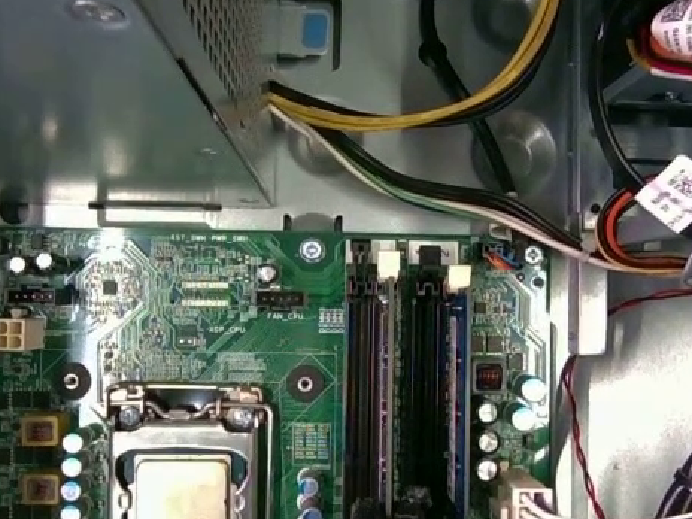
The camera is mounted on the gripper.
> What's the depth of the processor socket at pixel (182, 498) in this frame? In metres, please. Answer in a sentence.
Measured from the camera, the processor socket at pixel (182, 498) is 0.181 metres away.
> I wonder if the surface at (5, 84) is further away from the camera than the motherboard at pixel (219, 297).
No.
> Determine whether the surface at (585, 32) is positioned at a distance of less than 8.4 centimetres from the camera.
No.
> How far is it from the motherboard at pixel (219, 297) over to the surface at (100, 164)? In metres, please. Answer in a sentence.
Between the motherboard at pixel (219, 297) and the surface at (100, 164), the distance is 0.063 metres.
